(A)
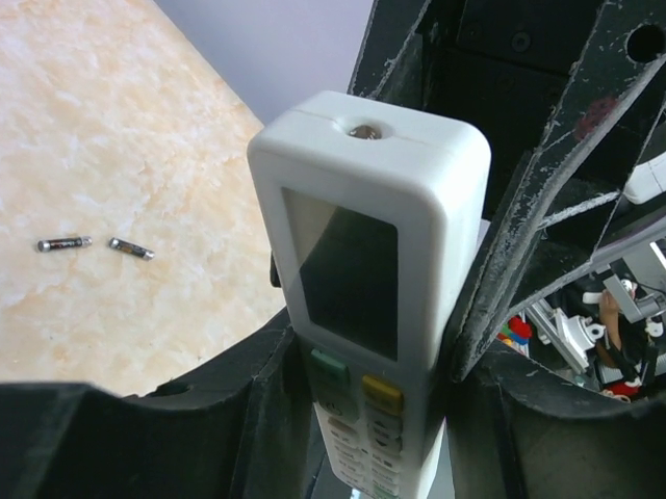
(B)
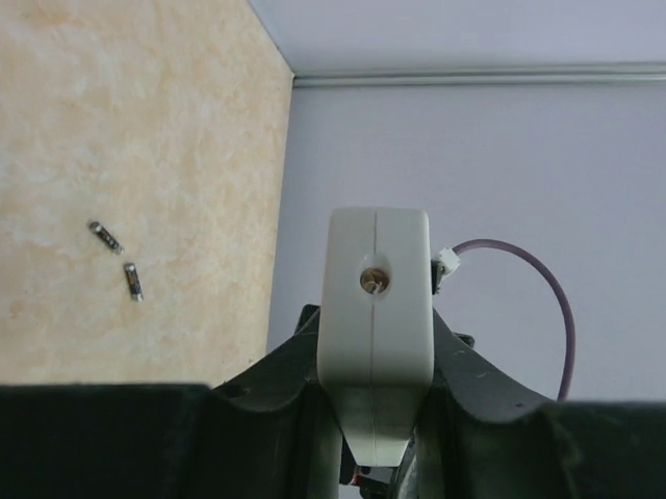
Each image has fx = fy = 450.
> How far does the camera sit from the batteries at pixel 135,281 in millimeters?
502 mm.
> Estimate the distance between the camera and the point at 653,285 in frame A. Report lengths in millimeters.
871 mm.
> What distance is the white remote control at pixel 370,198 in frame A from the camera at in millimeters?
67 mm.
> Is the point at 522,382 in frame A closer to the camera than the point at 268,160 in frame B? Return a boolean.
True
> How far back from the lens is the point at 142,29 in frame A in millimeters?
691 mm.
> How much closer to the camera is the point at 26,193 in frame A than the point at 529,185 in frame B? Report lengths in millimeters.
403 mm.
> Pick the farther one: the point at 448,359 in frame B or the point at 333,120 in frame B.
The point at 333,120 in frame B.
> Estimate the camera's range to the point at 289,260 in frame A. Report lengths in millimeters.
90 mm.
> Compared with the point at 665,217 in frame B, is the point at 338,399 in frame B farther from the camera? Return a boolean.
False
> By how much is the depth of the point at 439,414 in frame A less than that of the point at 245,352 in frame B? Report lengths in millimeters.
673 mm.
